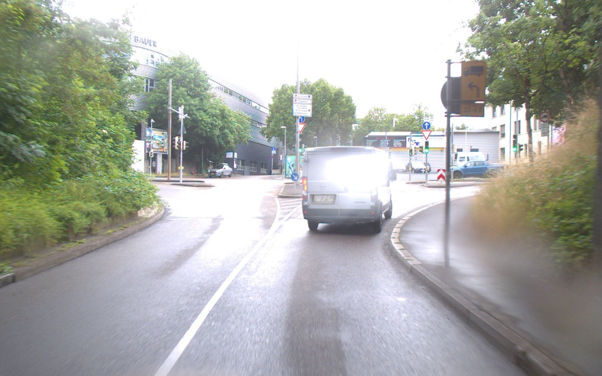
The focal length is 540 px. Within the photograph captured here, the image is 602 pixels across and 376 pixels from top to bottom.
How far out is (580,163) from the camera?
28.3ft

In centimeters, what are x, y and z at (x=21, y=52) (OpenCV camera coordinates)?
(-624, -290, 1203)

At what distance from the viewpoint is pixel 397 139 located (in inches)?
3123

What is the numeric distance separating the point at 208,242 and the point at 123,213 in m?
3.29

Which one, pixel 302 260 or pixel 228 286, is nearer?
pixel 228 286

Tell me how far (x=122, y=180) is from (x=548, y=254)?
1273 centimetres

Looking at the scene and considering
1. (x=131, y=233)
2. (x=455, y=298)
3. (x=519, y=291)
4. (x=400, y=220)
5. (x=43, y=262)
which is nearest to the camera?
(x=455, y=298)

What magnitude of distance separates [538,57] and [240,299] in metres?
13.6

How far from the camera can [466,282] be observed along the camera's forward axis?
24.2 ft

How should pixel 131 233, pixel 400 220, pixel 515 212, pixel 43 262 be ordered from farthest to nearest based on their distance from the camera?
pixel 400 220
pixel 131 233
pixel 515 212
pixel 43 262

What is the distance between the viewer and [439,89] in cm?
878

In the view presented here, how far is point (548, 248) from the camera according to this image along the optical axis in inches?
308

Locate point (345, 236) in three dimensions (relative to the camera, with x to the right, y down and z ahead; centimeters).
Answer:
(113, 117, 1362)

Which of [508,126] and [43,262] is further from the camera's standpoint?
[508,126]

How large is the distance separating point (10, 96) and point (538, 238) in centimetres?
1088

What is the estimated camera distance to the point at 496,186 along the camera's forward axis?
12819 mm

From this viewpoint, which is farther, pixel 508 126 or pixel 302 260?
pixel 508 126

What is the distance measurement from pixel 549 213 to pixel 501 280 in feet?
5.96

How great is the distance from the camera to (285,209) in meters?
20.3

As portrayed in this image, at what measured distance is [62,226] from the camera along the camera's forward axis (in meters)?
10.6

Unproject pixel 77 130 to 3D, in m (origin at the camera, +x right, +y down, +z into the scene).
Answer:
(-6.39, -1.57, 15.40)

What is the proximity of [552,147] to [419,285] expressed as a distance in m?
4.98

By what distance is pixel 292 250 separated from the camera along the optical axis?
37.1ft
